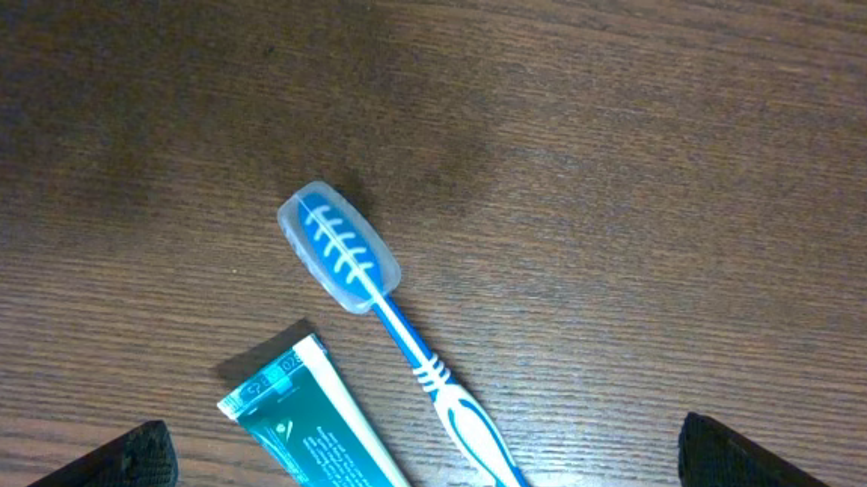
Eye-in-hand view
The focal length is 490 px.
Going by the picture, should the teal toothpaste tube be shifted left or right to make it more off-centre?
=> left
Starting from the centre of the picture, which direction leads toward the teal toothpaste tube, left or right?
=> left
